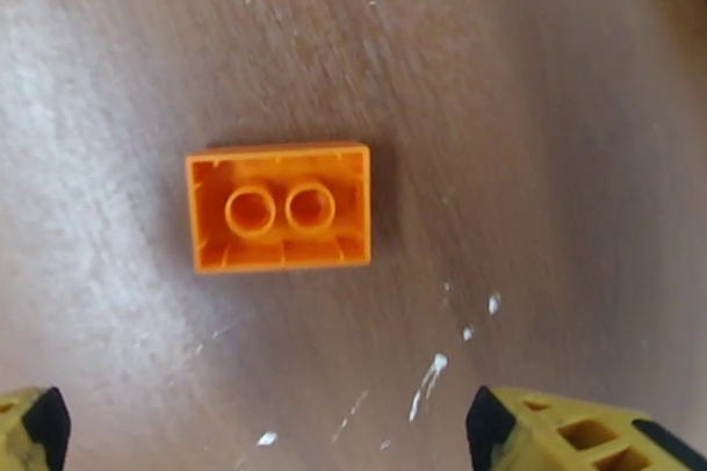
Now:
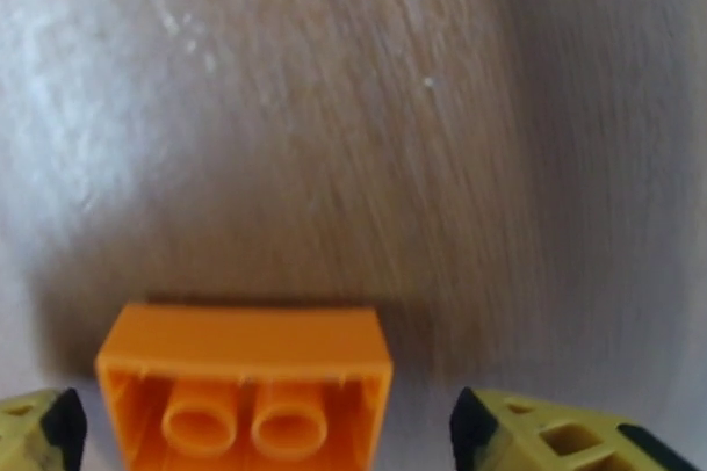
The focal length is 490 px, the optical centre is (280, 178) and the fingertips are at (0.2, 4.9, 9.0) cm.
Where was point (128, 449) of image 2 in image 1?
[200, 241]
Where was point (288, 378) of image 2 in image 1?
[306, 158]
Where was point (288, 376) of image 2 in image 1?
[306, 155]
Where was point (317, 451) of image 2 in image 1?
[329, 226]
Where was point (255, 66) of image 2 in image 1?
out of view
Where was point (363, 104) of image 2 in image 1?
[336, 18]
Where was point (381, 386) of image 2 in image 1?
[363, 163]
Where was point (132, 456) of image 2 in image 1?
[203, 246]
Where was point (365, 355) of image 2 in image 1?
[351, 145]
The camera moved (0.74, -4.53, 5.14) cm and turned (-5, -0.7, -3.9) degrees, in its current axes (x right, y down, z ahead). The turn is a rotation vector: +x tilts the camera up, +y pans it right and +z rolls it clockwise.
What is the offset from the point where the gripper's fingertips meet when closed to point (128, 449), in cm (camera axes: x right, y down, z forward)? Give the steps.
In image 1: (200, 241)
Lens distortion: too large to triangulate
Depth ≈ 7.7 cm
Right of the camera ≈ -2.9 cm
Down from the camera ≈ 5.1 cm
Offset = (right, down, depth) - fingertips = (-2.9, 5.1, 7.7) - (0.2, 4.9, 9.0) = (-3.1, 0.2, -1.3) cm
Would closing now pinch that exact spot? maybe
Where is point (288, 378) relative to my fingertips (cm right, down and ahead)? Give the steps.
In image 1: (306, 158)
Lens distortion: small
Corrected for the turn = (306, 158) rotated by (5, 0.7, 3.9) degrees = (315, 117)
Disparity in y = 117 - 378 = -261 px
Pixels from centre = 117 - 178 = -61 px
Depth = (focal length × move down - pixels from centre × move ahead) / disparity = (490 × (-4.53) - (-61) × 5.14) / (-261) = (-2219.7 - (-313.54)) / (-261) = -1906.16 / (-261) = 7.3 cm
Right of the camera ≈ 0.1 cm
Down from the camera ≈ 3.2 cm
Offset = (right, down, depth) - fingertips = (0.1, 3.2, 7.3) - (0.2, 4.9, 9.0) = (-0.1, -1.7, -1.7) cm
Would closing now pinch that exact spot? no
